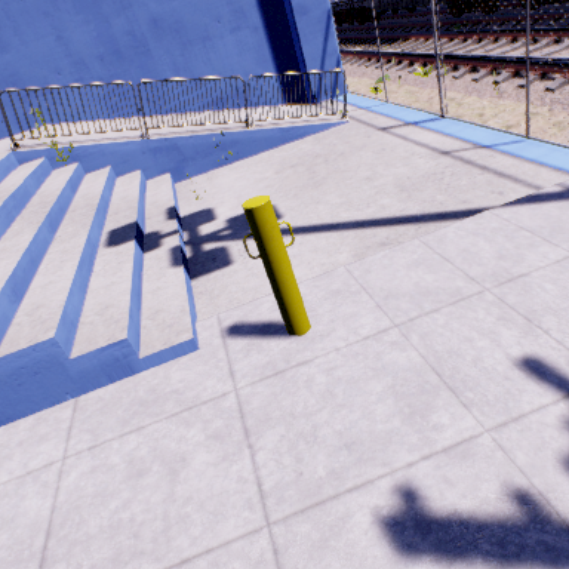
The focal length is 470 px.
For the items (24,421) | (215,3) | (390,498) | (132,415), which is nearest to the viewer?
(390,498)

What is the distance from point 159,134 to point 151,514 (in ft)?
28.5

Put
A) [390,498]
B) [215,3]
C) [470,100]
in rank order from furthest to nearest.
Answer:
[215,3] > [470,100] > [390,498]

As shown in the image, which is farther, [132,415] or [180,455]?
[132,415]

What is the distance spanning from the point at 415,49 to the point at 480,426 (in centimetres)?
1552

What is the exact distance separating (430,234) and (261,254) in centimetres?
209

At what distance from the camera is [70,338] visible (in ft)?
13.9

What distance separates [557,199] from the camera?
476cm

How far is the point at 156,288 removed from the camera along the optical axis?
17.6 feet

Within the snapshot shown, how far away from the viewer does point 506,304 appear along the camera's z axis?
3.59m

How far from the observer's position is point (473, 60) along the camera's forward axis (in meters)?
10.7

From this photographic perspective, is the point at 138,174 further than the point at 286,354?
Yes

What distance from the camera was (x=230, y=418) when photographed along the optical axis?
340 cm

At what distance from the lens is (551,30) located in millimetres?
10993

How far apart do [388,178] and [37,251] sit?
466cm

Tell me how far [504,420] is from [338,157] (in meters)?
6.45

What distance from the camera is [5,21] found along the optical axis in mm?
11285

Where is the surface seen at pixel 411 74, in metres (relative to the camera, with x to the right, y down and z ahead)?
(3.33, -5.38, 12.65)

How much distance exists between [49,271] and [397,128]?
6.50 metres

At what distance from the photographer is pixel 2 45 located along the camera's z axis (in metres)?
11.4

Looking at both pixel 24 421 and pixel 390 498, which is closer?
pixel 390 498

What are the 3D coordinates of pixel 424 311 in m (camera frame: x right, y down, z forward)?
(1.15, 0.24, 3.81)

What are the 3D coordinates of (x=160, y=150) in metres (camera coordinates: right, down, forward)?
(-2.41, -2.59, 9.74)
